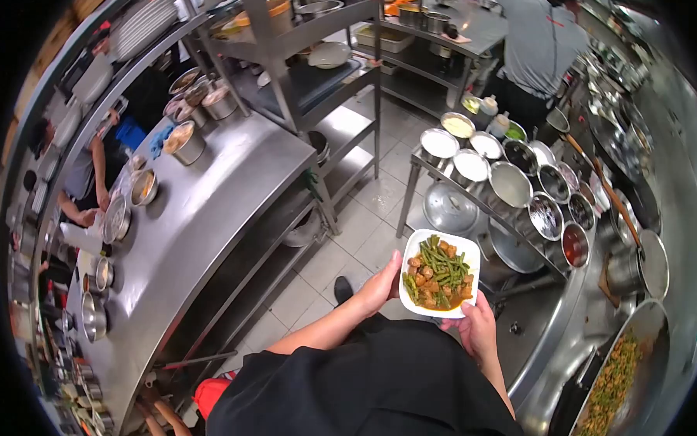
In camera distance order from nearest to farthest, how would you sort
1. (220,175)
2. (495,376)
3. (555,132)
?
(495,376) < (220,175) < (555,132)

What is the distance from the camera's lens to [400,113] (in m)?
1.881

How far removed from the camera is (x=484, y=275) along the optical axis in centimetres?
107.7

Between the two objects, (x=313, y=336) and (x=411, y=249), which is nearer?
(x=313, y=336)

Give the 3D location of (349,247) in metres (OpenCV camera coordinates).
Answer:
(0.004, 0.194, 1.549)

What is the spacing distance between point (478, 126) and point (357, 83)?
1.663 feet

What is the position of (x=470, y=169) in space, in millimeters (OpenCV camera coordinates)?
(380, -156, 670)

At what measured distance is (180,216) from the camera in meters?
0.704

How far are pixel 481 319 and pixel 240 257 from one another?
0.888m

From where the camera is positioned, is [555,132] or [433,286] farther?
[555,132]

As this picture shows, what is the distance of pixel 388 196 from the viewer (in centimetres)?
164.0

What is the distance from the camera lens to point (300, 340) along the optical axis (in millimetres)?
380

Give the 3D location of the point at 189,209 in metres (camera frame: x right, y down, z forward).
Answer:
(-0.569, -0.034, 0.715)

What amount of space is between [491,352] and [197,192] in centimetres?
95.9

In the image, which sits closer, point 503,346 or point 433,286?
point 433,286

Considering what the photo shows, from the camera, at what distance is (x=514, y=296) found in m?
0.927

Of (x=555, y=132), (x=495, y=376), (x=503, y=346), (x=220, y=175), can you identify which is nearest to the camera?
(x=495, y=376)

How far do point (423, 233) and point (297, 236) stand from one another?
0.840 meters

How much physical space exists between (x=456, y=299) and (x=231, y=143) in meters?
0.894

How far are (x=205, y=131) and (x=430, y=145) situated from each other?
0.939 meters

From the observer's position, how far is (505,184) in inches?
24.97

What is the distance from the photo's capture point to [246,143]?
79.9 centimetres

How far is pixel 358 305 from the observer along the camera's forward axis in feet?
1.235
